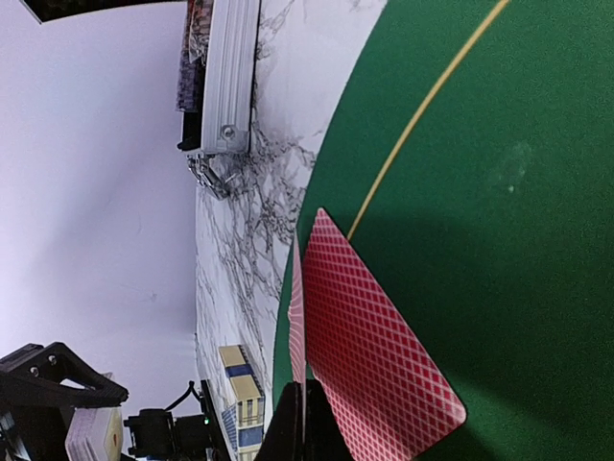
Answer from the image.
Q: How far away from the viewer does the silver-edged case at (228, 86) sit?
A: Roughly 20.3 centimeters
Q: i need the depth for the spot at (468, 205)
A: Roughly 6.4 centimeters
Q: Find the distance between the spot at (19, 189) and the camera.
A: Roughly 41.6 centimeters
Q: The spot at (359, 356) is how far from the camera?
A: Roughly 10.2 centimeters
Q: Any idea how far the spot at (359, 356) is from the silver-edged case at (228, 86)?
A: Roughly 18.1 centimeters
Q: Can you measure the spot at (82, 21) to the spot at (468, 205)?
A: Roughly 58.6 centimeters
